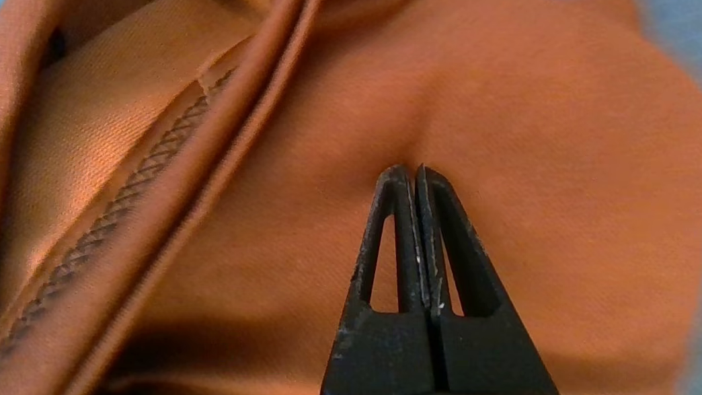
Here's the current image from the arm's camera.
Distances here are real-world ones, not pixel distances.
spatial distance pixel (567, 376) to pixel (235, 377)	11.1 cm
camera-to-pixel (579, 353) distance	13.6 cm
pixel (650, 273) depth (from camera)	13.2 cm
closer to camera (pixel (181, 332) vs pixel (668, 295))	pixel (668, 295)
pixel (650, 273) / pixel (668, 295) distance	0.8 cm
